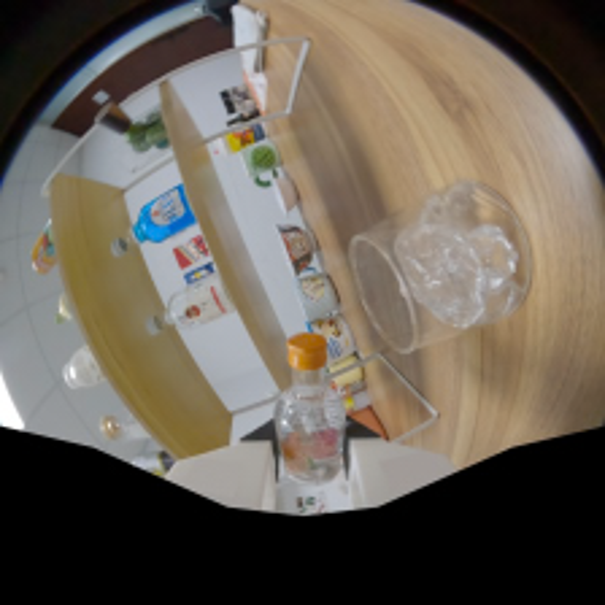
Checking the blue-labelled bottle @ x=163, y=214 against the orange cap @ x=306, y=352, the one with less depth is the orange cap.
Measured from the camera, the farther of the spot at pixel x=160, y=309 and the spot at pixel x=158, y=395 is the spot at pixel x=160, y=309.
Compared with the spot at pixel x=193, y=298, the spot at pixel x=144, y=282 is farther from the lens by 126mm.
Going straight from the orange cap @ x=306, y=352 to the blue-labelled bottle @ x=163, y=214 covers 161mm.
The camera is separated from the spot at pixel x=139, y=368 by 225mm.
